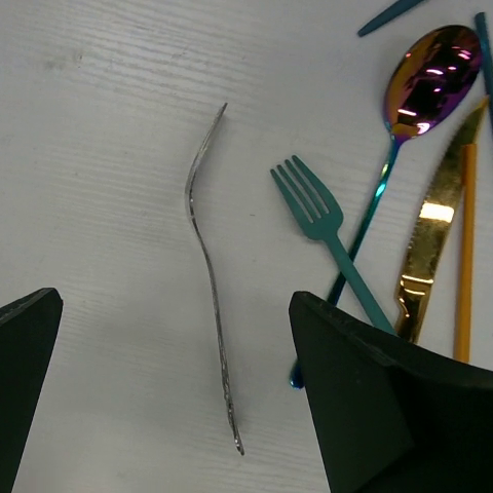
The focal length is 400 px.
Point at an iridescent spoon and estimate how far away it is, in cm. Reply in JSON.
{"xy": [435, 74], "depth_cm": 18.8}
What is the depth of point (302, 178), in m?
0.22
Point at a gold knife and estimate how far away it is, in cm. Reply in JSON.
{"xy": [443, 195], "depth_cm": 21.9}
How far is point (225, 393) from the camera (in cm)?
24.5
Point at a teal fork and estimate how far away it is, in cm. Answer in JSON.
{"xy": [312, 204], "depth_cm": 21.5}
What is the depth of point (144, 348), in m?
0.24
